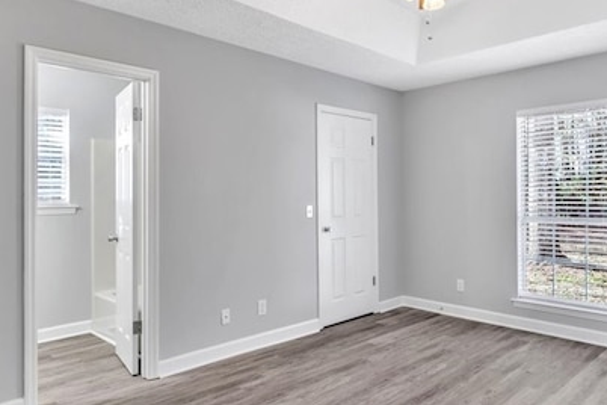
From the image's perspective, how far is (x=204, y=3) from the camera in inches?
124

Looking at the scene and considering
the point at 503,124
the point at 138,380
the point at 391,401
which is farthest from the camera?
the point at 503,124

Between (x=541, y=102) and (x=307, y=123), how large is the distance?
2187mm

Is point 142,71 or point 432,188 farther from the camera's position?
point 432,188

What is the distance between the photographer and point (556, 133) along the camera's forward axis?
13.4 feet

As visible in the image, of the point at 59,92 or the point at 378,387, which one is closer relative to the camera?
the point at 378,387

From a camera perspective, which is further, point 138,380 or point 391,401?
point 138,380

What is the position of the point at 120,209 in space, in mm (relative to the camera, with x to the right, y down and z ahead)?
(-1420, 48, 4057)

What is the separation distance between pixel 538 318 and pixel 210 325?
9.53 ft

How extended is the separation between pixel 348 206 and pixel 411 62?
5.15 feet

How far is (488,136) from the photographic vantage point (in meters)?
4.59

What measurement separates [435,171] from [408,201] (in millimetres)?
508

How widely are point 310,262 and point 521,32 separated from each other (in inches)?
107

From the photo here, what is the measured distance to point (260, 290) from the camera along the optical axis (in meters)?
4.18

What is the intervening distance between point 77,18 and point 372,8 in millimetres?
2092

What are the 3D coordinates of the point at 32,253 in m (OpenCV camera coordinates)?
(-1.56, 0.29, 3.09)

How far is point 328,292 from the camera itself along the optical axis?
4726 mm

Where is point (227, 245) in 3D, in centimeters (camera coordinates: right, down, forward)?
(-58, 34, 397)

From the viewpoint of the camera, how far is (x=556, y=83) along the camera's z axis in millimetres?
4039

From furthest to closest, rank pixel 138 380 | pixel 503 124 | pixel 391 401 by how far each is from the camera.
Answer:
pixel 503 124, pixel 138 380, pixel 391 401

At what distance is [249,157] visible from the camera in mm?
4111

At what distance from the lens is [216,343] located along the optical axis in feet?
12.8

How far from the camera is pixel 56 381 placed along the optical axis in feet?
12.0
